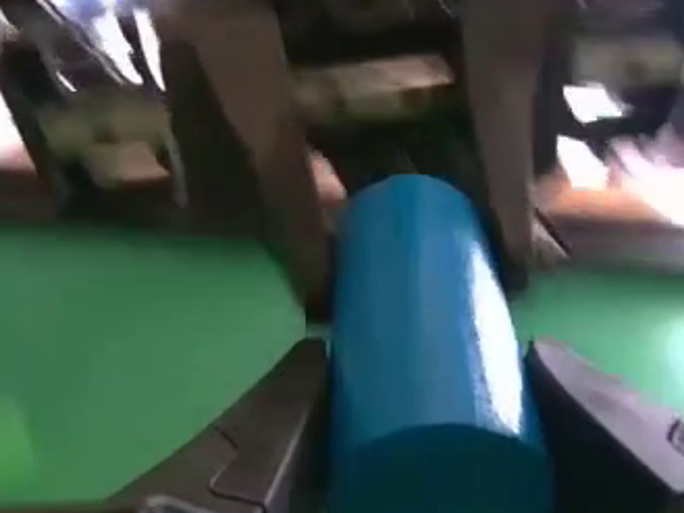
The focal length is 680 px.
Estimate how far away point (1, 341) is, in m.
0.353
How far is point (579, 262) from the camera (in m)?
0.485
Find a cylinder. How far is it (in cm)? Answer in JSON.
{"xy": [441, 489], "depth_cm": 8.2}
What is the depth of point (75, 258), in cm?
42.7
